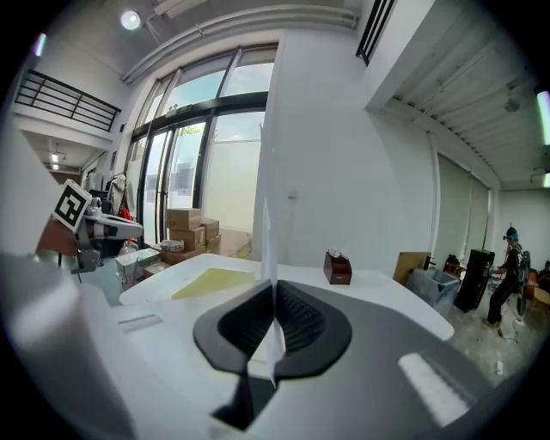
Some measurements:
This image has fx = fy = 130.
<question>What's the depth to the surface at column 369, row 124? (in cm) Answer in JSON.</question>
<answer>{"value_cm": 110}</answer>
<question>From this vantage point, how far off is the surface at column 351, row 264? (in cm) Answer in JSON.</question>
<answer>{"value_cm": 123}</answer>
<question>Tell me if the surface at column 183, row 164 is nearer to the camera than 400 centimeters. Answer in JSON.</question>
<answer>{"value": true}</answer>
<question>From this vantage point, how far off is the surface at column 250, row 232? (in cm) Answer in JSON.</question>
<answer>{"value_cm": 165}</answer>
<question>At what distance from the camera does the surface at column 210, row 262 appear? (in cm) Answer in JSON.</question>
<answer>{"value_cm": 67}</answer>
